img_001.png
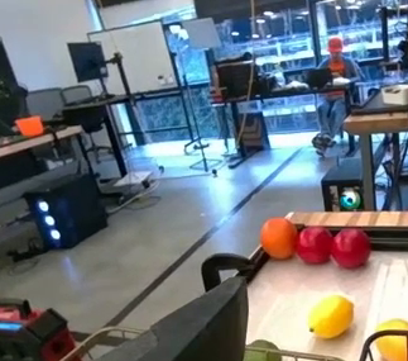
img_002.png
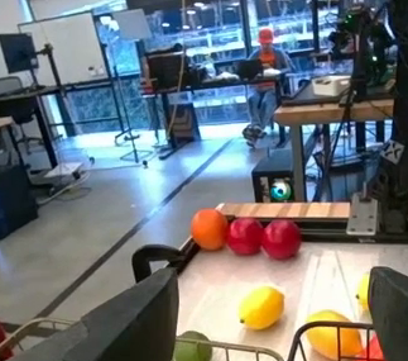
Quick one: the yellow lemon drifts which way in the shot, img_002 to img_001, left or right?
right
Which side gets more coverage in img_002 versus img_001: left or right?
right
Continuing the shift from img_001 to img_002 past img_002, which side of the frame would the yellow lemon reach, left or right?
left
